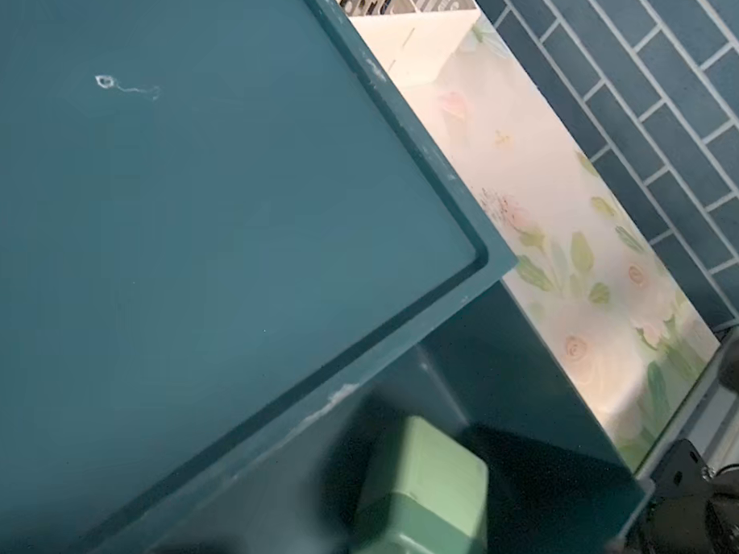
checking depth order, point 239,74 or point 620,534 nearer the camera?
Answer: Point 239,74 is nearer the lens.
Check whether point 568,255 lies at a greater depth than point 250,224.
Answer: Yes.
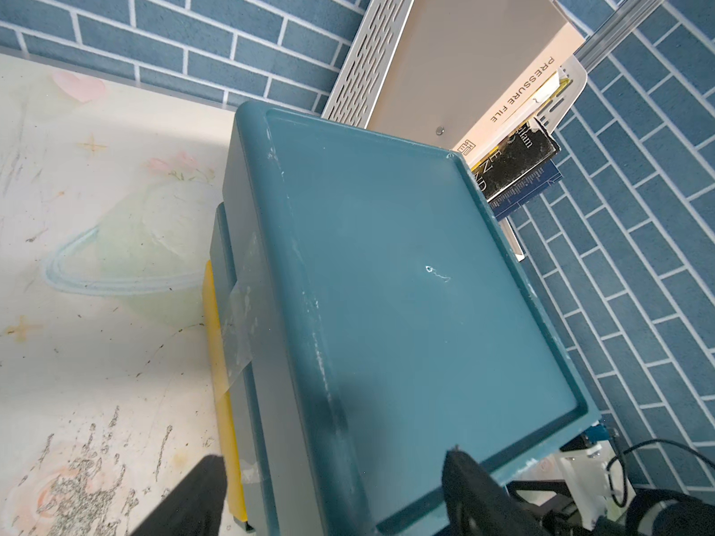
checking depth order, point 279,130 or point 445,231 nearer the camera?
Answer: Point 279,130 is nearer the lens.
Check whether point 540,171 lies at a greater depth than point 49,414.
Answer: Yes.
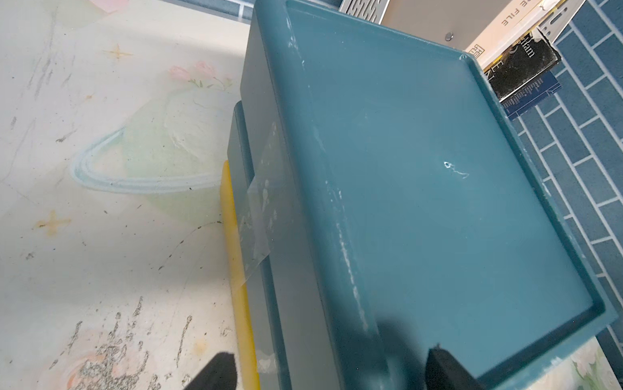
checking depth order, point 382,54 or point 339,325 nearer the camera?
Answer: Point 339,325 is nearer the lens.
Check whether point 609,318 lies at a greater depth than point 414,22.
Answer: No.
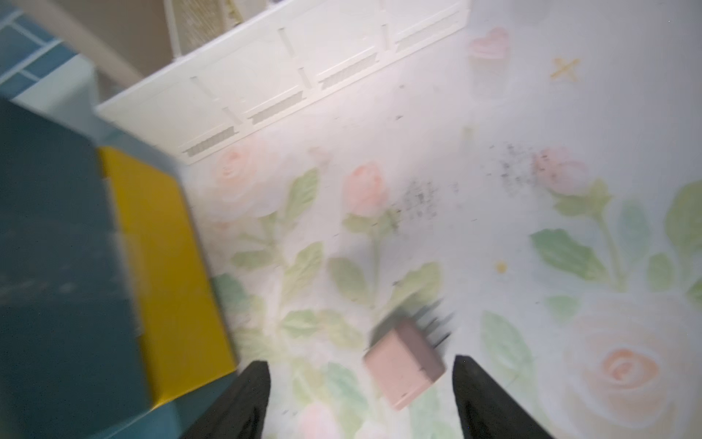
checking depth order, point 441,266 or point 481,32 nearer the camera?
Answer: Point 441,266 is nearer the lens.
